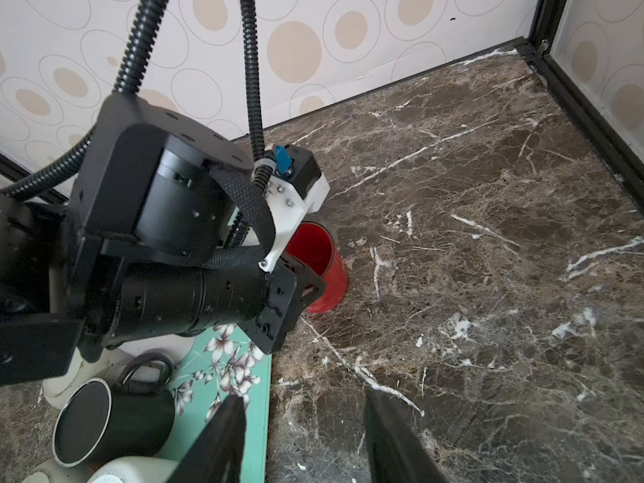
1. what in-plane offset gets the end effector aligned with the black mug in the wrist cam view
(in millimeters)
Roughly 207 millimetres to the left and 213 millimetres down.
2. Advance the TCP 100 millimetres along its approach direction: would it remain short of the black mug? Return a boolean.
true
